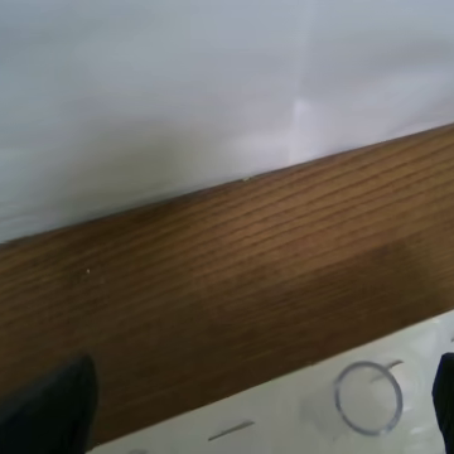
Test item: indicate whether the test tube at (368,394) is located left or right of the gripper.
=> My answer: right.
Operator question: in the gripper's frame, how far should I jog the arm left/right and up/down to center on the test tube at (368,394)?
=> The gripper should go 3.4 cm right and 3.5 cm down.
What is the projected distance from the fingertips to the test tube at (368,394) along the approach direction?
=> Close to 2.9 cm.
